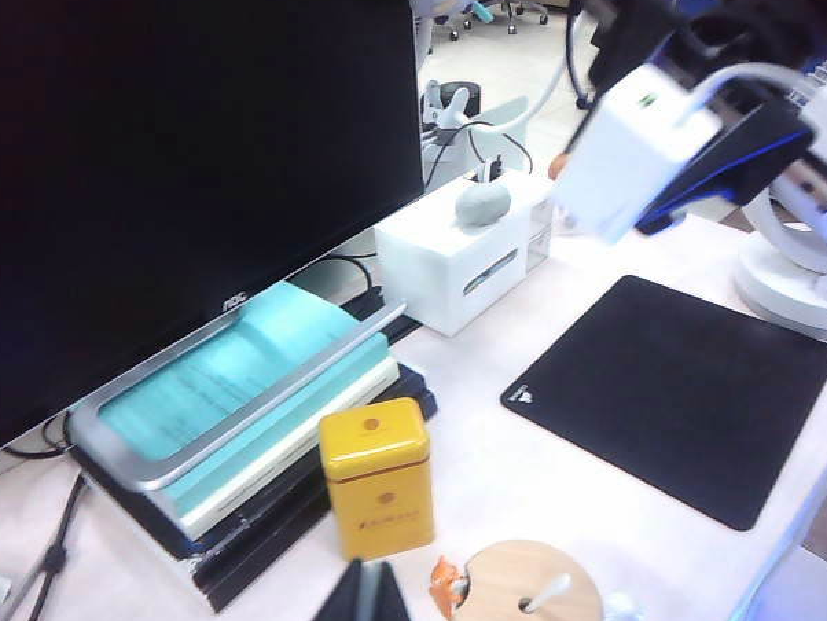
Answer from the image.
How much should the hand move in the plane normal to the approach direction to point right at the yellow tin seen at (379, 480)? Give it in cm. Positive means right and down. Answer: (-3.4, 26.8)
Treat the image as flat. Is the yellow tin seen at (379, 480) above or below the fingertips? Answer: above
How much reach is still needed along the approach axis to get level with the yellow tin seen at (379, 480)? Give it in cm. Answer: 30.4
